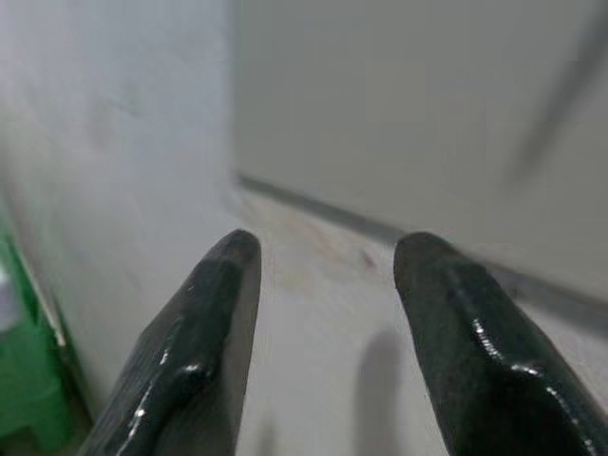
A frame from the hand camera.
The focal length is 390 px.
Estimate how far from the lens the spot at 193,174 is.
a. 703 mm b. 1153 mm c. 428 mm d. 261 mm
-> d
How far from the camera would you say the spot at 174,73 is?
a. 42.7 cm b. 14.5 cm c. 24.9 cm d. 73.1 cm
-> c
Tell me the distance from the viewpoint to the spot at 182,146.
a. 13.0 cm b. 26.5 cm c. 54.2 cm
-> b
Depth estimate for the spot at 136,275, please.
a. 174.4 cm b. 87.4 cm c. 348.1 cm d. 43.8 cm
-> d
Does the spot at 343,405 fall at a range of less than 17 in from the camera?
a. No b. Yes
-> b
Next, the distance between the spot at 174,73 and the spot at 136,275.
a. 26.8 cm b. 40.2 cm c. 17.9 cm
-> a
